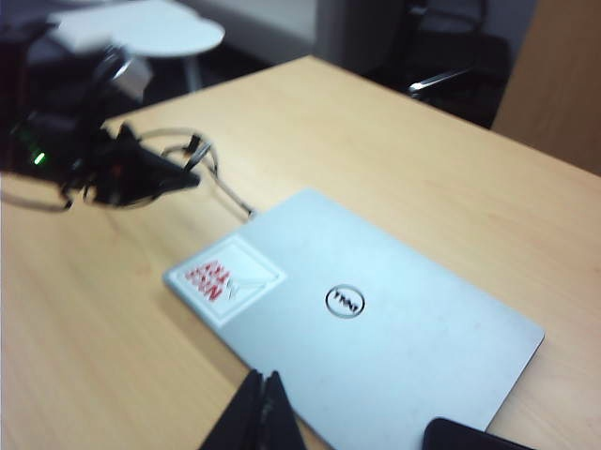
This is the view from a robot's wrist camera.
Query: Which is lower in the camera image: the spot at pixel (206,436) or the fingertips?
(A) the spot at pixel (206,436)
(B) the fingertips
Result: (A) the spot at pixel (206,436)
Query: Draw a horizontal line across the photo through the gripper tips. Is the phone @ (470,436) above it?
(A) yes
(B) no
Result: (B) no
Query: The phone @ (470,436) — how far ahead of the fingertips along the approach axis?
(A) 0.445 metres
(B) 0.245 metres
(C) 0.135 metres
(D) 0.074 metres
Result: (C) 0.135 metres
